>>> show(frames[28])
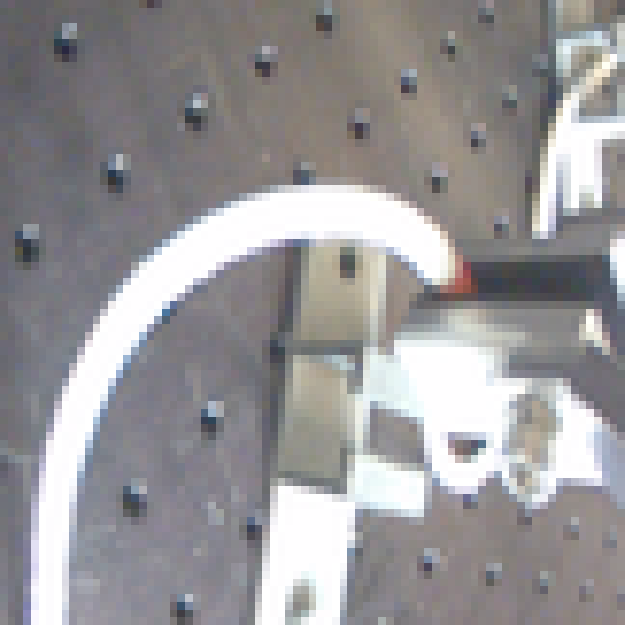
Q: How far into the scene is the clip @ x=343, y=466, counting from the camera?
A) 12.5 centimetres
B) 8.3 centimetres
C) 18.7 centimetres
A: C)
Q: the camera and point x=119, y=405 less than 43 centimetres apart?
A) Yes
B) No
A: A)
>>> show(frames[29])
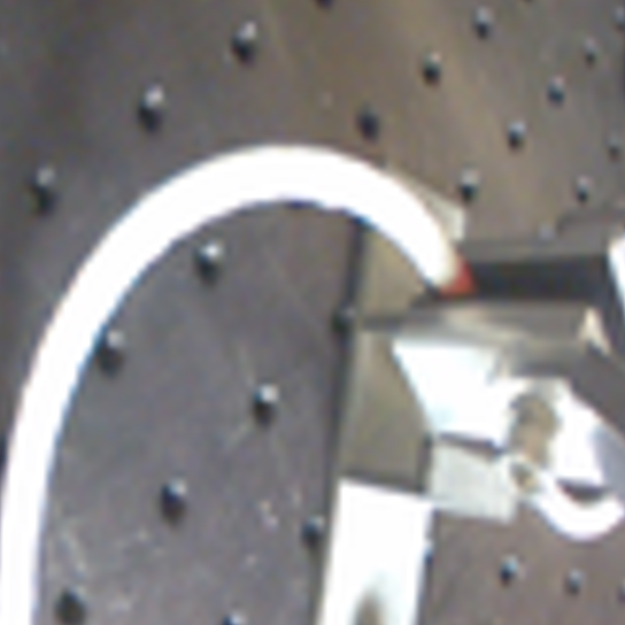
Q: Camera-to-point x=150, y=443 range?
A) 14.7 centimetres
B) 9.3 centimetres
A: A)
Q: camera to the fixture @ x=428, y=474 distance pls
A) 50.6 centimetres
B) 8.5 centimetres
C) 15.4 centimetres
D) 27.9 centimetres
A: C)
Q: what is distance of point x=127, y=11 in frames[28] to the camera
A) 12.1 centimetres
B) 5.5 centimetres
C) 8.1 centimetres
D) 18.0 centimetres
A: D)
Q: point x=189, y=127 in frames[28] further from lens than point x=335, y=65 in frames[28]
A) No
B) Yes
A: A)
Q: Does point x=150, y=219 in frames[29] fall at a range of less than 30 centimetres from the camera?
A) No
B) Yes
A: B)
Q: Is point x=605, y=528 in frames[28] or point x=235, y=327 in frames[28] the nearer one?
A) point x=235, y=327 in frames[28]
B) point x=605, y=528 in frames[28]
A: A)
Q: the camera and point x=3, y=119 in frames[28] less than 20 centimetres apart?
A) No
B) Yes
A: B)
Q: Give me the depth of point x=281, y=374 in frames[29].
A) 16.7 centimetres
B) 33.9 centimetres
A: A)
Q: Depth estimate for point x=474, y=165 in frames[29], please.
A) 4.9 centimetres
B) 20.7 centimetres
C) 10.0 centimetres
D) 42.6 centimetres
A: B)
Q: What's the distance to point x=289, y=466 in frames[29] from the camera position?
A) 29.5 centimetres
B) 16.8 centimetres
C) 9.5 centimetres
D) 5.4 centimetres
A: B)
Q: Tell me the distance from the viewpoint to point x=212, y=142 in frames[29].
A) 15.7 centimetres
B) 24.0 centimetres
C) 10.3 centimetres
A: A)
